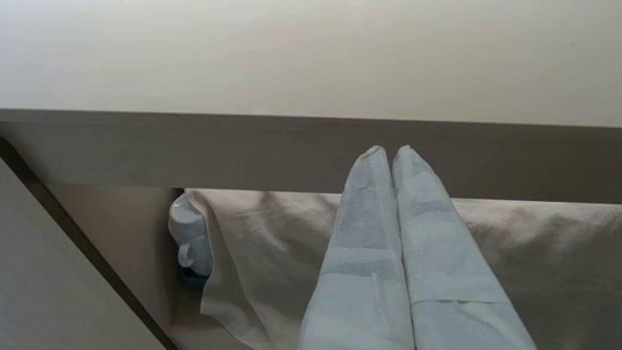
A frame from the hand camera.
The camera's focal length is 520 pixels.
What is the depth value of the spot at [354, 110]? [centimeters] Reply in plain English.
The distance from the camera to the spot at [354, 110] is 37 cm.
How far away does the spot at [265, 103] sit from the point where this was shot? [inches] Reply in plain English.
Looking through the camera, the spot at [265, 103] is about 15 in away.
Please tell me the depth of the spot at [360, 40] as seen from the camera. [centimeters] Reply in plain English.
The spot at [360, 40] lies at roughly 43 cm from the camera.
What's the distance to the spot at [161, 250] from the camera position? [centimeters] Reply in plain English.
From the viewpoint of this photo, the spot at [161, 250] is 74 cm away.
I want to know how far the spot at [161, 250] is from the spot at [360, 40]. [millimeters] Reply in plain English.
Measured in 3D, the distance from the spot at [161, 250] to the spot at [360, 40] is 455 mm.
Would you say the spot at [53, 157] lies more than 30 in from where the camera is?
no
